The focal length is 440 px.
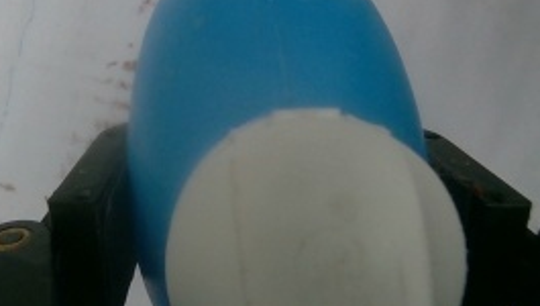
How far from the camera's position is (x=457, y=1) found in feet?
0.78

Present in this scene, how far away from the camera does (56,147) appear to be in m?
0.22

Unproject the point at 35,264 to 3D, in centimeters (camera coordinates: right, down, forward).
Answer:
(-3.3, 1.6, 6.0)

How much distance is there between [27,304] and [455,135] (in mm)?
235

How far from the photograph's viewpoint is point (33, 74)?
218mm

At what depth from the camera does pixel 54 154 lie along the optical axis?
22.4 cm

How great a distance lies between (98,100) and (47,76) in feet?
0.10

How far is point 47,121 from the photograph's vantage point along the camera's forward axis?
222 millimetres

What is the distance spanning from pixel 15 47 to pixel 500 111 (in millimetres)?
260

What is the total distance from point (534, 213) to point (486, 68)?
8.4cm

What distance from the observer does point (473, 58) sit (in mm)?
244

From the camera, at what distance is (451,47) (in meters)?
0.24

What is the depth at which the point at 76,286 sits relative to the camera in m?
0.07

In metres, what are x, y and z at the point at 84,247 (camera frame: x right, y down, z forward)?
(-0.029, 0.015, 0.068)

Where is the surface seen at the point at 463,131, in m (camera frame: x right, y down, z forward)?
(0.103, -0.012, 0.248)

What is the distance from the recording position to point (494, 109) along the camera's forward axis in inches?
9.80
